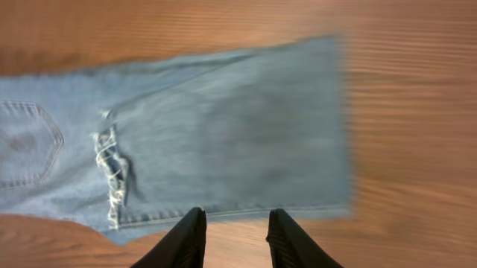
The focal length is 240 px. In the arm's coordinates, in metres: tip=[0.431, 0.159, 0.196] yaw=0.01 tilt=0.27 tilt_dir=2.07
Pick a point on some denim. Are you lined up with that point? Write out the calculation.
Denim: pixel (139, 141)
Spot straight below the gripper: (258, 129)
Offset right in the image ≈ -0.158 m
Offset up in the image ≈ -0.020 m
Image right, in the arm's axes = (cos(yaw), sin(yaw)) = (cos(0.01), sin(0.01)) = (1.000, 0.010)
Image up, in the arm's axes = (-sin(yaw), cos(yaw)) = (-0.010, 1.000)
Move = offset right × image right + offset up × image up = -0.158 × (1.000, 0.010) + (-0.020) × (-0.010, 1.000) = (-0.158, -0.022) m
New position = tip + move = (0.431, 0.159) + (-0.158, -0.022) = (0.273, 0.137) m
Distance to move = √((-0.158)² + (-0.022)²) = 0.160 m
Lined up (within 0.02 m)? 0.160 ≥ 0.02, so no
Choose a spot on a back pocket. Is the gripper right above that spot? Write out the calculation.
Back pocket: pixel (30, 135)
Spot straight below the gripper: (258, 129)
Offset right in the image ≈ -0.329 m
Offset up in the image ≈ -0.019 m
Image right, in the arm's axes = (cos(yaw), sin(yaw)) = (cos(0.01), sin(0.01)) = (1.000, 0.010)
Image up, in the arm's axes = (-sin(yaw), cos(yaw)) = (-0.010, 1.000)
Move = offset right × image right + offset up × image up = -0.329 × (1.000, 0.010) + (-0.019) × (-0.010, 1.000) = (-0.329, -0.022) m
New position = tip + move = (0.431, 0.159) + (-0.329, -0.022) = (0.102, 0.137) m
Distance to move = √((-0.329)² + (-0.022)²) = 0.330 m
Lined up (within 0.02 m)? 0.330 ≥ 0.02, so no
